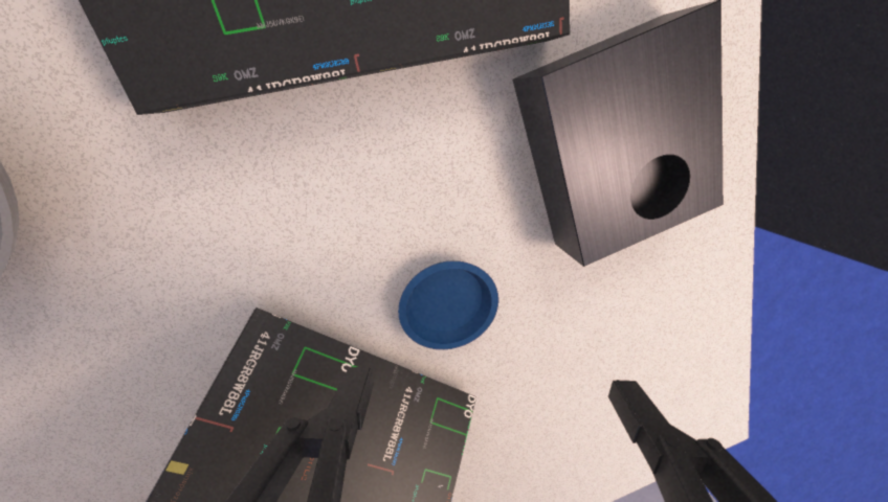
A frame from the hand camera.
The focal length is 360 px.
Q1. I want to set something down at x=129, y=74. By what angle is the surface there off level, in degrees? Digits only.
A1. 0

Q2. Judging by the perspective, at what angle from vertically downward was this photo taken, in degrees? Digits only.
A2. 26

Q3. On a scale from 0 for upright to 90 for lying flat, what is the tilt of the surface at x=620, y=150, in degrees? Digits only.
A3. 90

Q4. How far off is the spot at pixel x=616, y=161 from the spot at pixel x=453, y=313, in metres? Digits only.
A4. 0.12

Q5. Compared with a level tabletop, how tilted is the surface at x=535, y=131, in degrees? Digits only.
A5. 90

